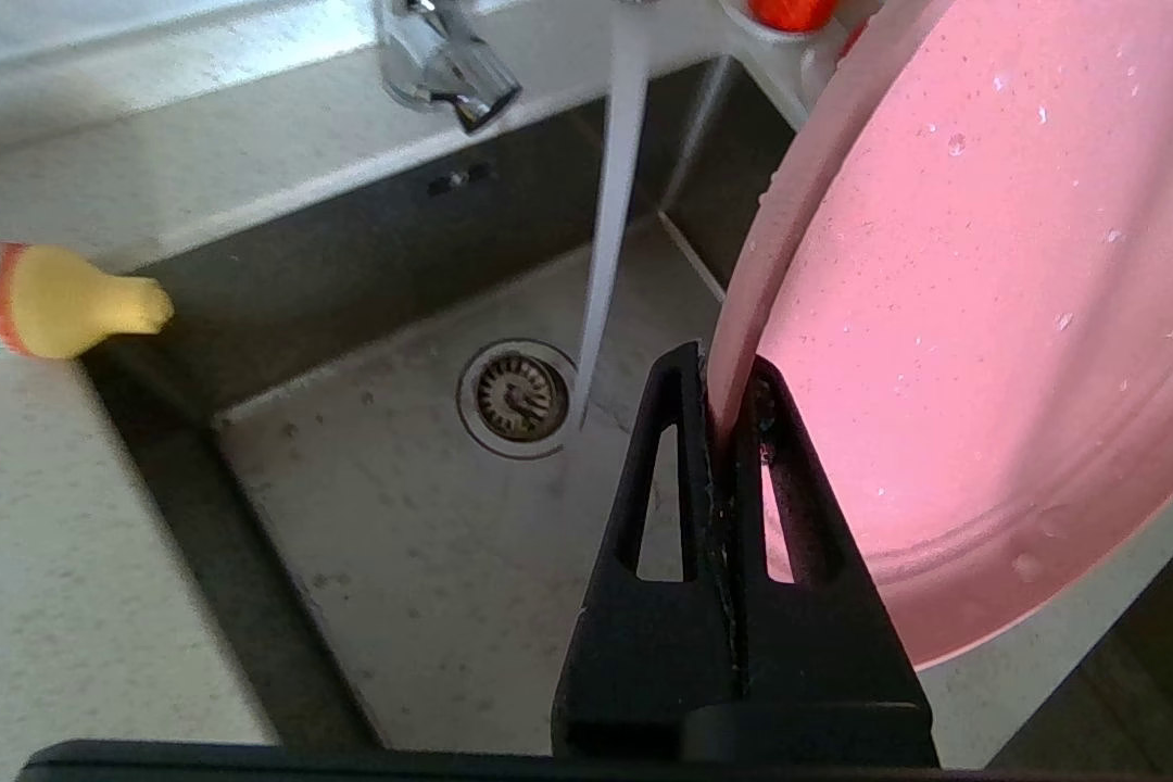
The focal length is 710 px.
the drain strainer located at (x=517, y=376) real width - 95 millimetres
